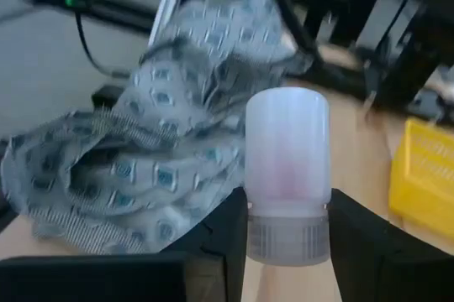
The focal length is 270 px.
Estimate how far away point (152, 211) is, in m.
0.192
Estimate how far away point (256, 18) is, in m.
0.304
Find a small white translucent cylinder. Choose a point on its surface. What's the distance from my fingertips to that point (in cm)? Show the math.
Where the fingertips would meet: at (290, 200), depth: about 10.9 cm
Small white translucent cylinder: at (287, 159), depth: about 9.4 cm
Ahead = object depth - fingertip depth = 9.4 - 10.9 = -1.5 cm
Right of the fingertips: about -0.3 cm
Down from the fingertips: about -1.6 cm
Total distance = sqrt(ahead^2 + right^2 + down^2) = sqrt((-1.5)^2 + (-0.3)^2 + (-1.6)^2) = 2.2 cm
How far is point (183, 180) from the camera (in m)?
0.201
